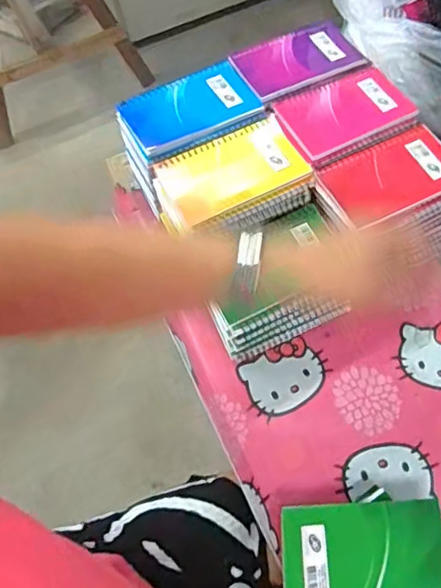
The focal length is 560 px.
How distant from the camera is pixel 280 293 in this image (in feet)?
1.652

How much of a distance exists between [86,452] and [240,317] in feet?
3.068

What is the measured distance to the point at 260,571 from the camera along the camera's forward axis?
1.900ft

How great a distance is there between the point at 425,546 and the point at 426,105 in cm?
43.5

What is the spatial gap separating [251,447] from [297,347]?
107 millimetres

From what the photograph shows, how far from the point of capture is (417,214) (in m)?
0.503

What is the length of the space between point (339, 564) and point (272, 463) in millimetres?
106

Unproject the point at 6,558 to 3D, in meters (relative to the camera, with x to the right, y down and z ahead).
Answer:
(-0.098, 0.123, 0.290)

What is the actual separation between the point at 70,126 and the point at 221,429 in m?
1.392

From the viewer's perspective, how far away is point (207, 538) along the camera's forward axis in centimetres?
56.8

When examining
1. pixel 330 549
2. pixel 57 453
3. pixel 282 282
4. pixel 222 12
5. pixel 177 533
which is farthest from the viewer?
pixel 222 12

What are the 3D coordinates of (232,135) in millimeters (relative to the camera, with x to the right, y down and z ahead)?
(14, -163, 561)

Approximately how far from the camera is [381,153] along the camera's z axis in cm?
53.3

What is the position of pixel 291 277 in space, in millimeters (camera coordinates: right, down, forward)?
(67, -16, 502)

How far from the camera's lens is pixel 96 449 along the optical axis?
1.322 meters

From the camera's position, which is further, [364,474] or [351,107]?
[351,107]

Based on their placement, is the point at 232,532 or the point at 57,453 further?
the point at 57,453

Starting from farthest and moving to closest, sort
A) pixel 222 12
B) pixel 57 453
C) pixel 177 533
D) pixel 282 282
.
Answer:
pixel 222 12
pixel 57 453
pixel 177 533
pixel 282 282

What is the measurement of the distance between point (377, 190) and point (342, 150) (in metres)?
0.058

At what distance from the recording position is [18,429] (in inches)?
53.30

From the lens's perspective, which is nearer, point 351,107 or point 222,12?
point 351,107

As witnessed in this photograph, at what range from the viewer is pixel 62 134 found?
1.725 metres

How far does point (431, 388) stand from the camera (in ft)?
1.741
